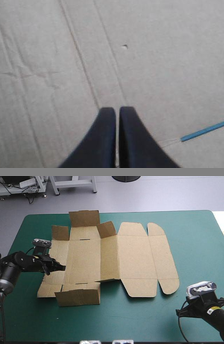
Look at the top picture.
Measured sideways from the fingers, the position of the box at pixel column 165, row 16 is 0.046 m right.
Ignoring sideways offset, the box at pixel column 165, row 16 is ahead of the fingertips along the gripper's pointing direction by 0.162 m.
